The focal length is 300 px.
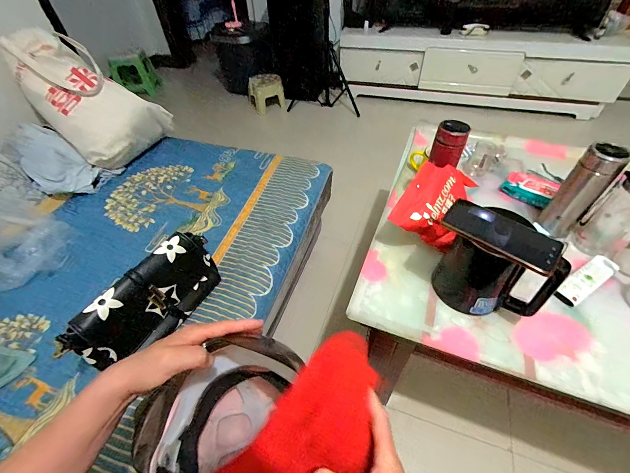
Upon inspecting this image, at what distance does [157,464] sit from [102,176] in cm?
90.3

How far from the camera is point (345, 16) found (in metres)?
2.085

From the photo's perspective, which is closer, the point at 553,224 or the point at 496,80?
the point at 553,224

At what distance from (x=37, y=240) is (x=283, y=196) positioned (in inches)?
25.82

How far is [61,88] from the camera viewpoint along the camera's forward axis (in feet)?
2.808

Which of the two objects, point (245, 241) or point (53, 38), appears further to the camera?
point (53, 38)

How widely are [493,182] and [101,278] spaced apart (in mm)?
1160

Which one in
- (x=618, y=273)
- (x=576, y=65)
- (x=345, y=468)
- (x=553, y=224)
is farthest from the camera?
(x=576, y=65)

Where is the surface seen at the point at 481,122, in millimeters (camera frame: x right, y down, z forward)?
(1226, -838, 2189)

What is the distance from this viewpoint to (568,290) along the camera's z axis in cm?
57.2

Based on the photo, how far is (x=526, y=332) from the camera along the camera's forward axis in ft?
1.771

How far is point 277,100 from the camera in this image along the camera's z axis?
7.309 ft

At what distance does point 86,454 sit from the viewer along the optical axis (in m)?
0.307

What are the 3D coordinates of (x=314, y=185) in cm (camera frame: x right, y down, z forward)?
(-0.2, -16.0, 93.8)

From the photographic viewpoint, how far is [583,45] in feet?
5.996

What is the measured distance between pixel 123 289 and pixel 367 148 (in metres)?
2.114

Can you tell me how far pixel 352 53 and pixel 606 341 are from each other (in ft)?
7.149

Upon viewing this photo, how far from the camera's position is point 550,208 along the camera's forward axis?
0.678 meters

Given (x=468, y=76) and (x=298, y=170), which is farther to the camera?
(x=468, y=76)

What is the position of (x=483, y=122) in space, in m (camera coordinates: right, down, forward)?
(1.236, -0.836, 2.184)

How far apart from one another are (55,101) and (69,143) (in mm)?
116

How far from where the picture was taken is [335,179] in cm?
248.7

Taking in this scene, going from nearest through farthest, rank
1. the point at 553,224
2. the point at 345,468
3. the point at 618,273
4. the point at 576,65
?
the point at 345,468, the point at 618,273, the point at 553,224, the point at 576,65
